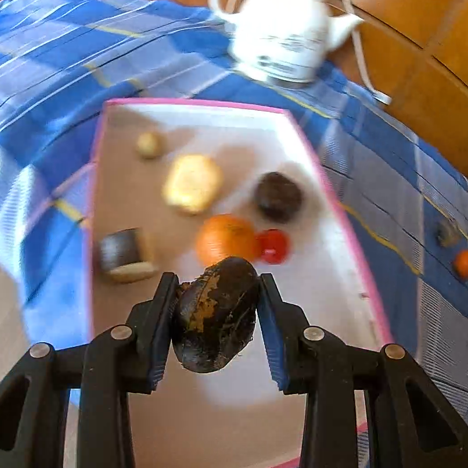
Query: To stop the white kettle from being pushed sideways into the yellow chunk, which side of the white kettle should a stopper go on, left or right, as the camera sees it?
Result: left
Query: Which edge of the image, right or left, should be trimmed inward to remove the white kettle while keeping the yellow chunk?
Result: right
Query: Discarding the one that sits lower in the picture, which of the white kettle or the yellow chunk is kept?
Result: the white kettle
